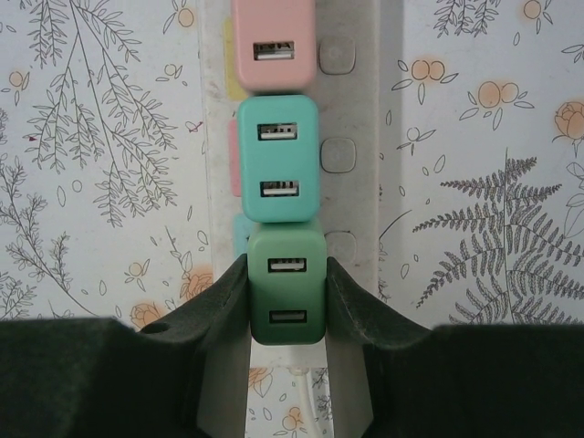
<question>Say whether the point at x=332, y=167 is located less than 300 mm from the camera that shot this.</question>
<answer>yes</answer>
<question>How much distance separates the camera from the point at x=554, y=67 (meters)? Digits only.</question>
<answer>0.18</answer>
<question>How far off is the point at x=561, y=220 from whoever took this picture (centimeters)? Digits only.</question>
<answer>19</answer>
